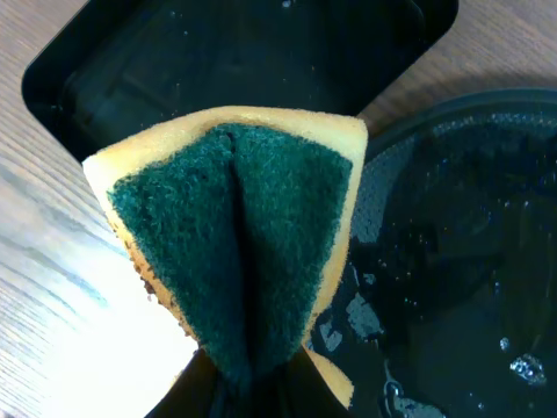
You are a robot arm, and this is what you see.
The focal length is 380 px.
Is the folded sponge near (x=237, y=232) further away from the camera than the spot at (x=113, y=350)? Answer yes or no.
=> No.
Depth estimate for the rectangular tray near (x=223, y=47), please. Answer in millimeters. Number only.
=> 297
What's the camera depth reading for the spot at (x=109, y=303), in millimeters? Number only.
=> 316
